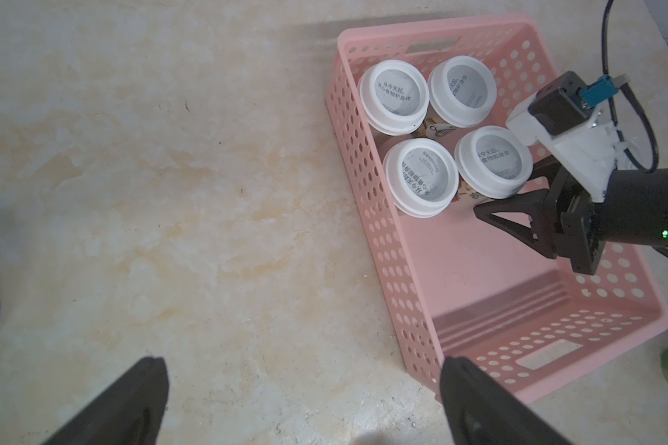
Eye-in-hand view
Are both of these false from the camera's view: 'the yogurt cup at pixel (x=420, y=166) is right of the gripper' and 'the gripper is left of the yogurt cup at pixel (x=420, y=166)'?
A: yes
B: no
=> B: no
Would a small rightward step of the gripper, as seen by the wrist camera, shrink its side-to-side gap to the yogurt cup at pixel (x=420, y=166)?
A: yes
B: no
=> A: yes
